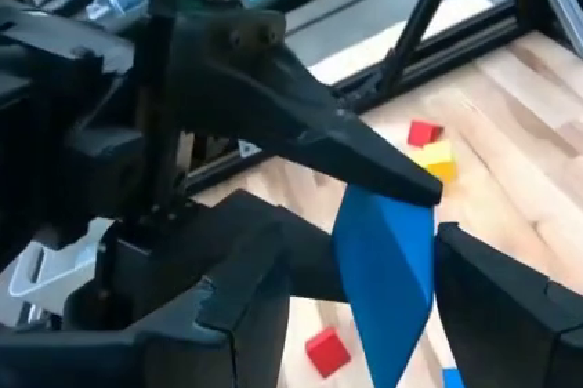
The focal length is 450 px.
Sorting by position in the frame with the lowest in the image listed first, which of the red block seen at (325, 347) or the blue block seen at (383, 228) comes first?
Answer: The red block.
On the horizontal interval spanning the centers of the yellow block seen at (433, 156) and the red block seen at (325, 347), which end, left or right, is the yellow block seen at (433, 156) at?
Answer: Right.
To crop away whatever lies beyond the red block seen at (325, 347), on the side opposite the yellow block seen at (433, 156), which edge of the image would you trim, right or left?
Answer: Left.
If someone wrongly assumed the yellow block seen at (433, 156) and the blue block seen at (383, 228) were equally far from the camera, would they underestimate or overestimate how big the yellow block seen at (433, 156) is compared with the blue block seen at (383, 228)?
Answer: Underestimate.
